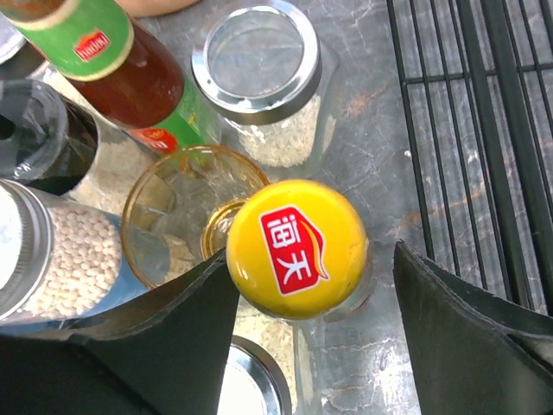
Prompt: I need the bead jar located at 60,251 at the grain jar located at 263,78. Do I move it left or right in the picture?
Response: right

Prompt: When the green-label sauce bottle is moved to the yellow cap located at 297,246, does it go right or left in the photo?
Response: right

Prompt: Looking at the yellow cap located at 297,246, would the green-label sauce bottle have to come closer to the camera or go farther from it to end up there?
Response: closer

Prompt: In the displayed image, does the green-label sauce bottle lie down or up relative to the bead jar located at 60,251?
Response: up

